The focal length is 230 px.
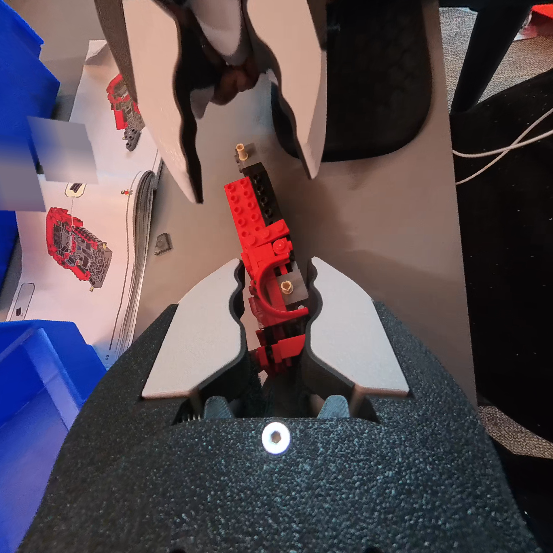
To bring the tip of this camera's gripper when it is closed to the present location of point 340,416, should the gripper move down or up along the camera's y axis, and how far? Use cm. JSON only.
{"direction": "down", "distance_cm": 4.3}

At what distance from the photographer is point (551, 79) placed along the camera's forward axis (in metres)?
0.183

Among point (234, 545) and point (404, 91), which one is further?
point (404, 91)

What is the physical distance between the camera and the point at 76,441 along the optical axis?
0.053m

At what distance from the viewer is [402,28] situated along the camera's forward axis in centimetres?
18.5

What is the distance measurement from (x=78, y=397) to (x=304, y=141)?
0.193m

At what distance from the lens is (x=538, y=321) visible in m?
0.158

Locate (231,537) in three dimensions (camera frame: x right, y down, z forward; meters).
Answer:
(-0.007, 0.043, 0.038)

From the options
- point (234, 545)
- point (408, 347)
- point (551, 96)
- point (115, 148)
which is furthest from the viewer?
point (115, 148)

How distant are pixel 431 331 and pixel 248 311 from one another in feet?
0.425

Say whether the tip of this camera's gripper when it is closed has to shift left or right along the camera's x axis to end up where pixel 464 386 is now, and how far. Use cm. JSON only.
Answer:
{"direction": "right", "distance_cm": 11.9}

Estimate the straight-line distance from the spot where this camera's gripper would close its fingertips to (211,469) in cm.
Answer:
11.0

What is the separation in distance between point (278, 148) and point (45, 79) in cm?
27.3

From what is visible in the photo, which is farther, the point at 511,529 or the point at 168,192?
the point at 168,192

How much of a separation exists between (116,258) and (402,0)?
323mm

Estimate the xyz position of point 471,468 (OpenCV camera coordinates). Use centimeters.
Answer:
(4.0, 4.0, 4.8)

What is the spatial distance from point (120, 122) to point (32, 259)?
16.4 centimetres

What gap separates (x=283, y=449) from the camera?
0.162 ft

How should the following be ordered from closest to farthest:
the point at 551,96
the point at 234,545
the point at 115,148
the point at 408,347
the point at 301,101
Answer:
1. the point at 234,545
2. the point at 408,347
3. the point at 301,101
4. the point at 551,96
5. the point at 115,148

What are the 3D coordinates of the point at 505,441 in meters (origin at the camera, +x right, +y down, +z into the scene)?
(0.696, 0.501, 0.706)

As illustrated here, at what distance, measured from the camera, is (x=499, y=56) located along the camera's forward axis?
32.1 cm

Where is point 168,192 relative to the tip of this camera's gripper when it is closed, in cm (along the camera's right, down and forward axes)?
(-10.2, -7.0, 7.4)

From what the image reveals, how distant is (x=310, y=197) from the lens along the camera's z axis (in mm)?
192

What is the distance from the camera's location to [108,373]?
6.8 centimetres

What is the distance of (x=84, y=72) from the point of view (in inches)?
10.61

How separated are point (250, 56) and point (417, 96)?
12.5 centimetres

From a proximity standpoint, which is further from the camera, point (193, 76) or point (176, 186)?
point (176, 186)
